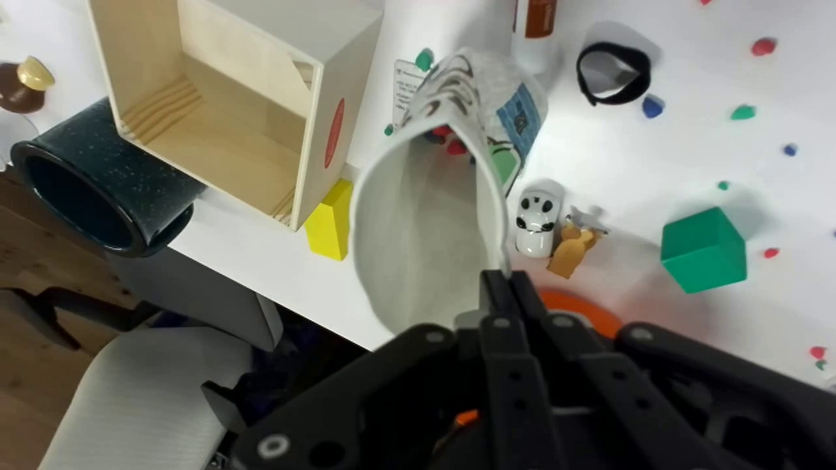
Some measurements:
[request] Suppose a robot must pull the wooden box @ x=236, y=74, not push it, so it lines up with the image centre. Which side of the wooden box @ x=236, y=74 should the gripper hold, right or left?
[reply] right
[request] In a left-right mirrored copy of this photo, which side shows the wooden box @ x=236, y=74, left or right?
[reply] right
